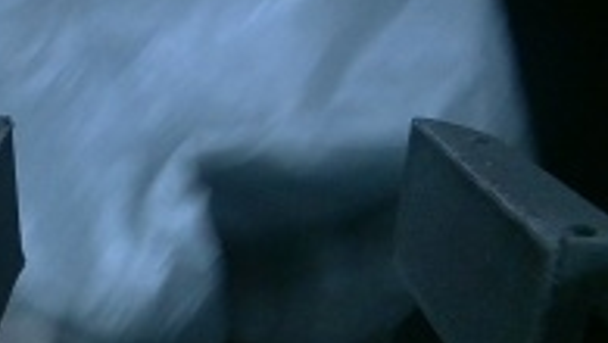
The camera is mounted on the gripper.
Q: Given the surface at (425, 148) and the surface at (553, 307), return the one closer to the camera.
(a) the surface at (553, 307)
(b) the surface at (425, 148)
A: (a)
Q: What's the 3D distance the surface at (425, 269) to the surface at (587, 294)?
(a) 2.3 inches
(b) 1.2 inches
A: (b)
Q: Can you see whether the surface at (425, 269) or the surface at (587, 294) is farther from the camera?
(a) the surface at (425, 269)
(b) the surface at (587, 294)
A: (a)
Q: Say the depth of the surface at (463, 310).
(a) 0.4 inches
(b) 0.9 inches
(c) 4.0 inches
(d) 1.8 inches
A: (c)
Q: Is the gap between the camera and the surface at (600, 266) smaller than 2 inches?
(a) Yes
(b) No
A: (b)
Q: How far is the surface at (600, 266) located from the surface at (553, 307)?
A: 0.3 inches
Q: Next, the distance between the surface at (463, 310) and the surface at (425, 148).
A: 1.1 inches
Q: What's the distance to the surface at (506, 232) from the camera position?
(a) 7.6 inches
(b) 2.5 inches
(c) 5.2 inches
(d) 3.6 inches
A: (d)
